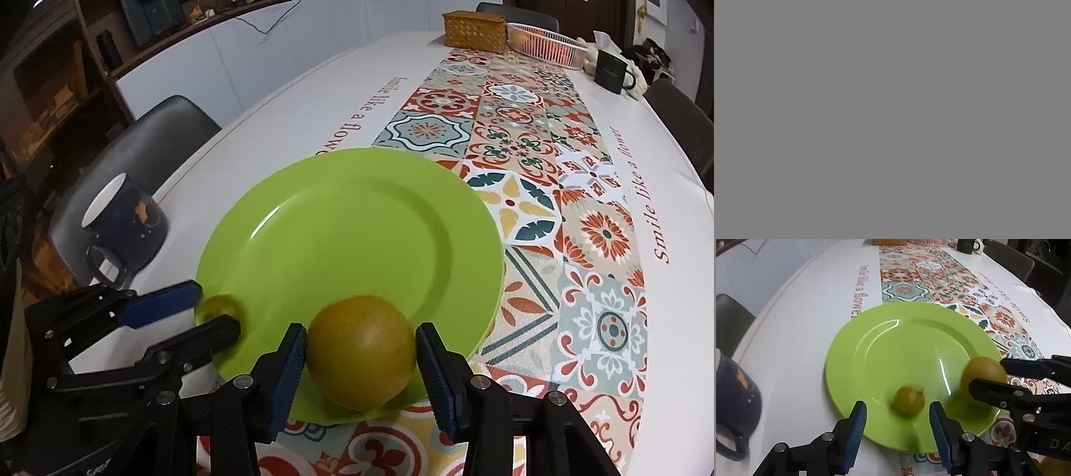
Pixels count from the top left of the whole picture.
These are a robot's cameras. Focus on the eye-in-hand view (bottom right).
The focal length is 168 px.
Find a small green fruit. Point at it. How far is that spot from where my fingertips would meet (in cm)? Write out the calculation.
Where the fingertips would meet: at (897, 406), depth ≈ 13.1 cm
Small green fruit: at (907, 402), depth ≈ 14.7 cm
Forward = object depth − fingertip depth = 14.7 − 13.1 = 1.6 cm
Right of the fingertips ≈ 0.9 cm
Down from the fingertips ≈ 0.0 cm
Distance = √(forward² + right² + down²) = √(1.6² + 0.9² + 0.0²) = 1.8 cm
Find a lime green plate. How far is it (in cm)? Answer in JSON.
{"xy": [900, 346], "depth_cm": 21.6}
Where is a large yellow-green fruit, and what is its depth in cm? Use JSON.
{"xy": [983, 372], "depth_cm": 13.7}
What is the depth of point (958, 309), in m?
0.291
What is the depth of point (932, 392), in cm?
17.8
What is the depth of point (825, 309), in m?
0.280
